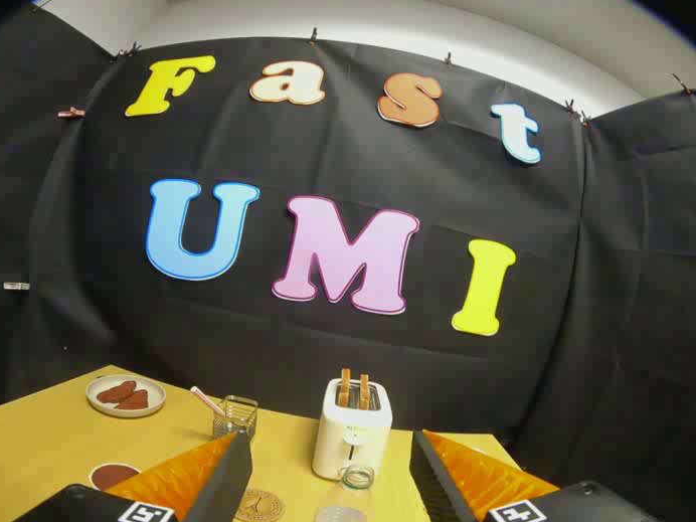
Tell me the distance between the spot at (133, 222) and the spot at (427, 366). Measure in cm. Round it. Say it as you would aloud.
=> ninety-six centimetres
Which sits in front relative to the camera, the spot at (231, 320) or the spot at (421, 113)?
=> the spot at (231, 320)
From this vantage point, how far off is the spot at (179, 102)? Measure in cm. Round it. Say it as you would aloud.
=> eighty-eight centimetres
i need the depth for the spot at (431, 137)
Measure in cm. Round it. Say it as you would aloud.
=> ninety-six centimetres
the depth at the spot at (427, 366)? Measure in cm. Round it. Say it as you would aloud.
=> eighty-two centimetres
